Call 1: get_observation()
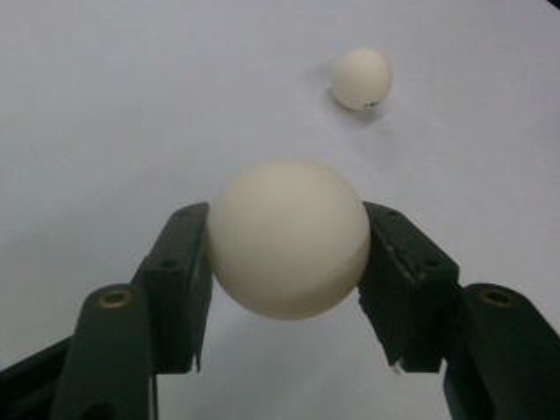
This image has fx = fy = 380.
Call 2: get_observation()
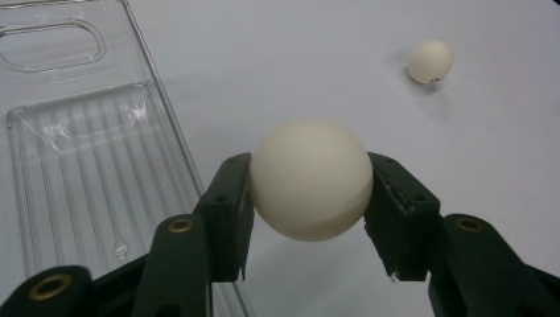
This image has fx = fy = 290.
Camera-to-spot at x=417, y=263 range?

The camera is 2.6 in from the spot at x=417, y=263.

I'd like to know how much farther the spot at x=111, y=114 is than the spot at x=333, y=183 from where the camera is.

It's 5.6 in farther away.

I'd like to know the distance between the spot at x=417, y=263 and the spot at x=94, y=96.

approx 9.4 in

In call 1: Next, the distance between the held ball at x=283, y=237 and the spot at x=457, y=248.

My estimate is 8.0 in.

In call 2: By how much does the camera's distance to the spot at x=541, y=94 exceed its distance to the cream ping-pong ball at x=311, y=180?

About 9.8 in further away.

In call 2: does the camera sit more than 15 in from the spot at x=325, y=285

No.

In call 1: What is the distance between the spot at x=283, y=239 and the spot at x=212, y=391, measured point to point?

Somewhere around 4.9 in.

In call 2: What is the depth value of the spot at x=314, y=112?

Roughly 9.8 in.

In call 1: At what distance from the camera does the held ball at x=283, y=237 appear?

Roughly 2.6 in.

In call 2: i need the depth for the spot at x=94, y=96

Around 8.5 in.

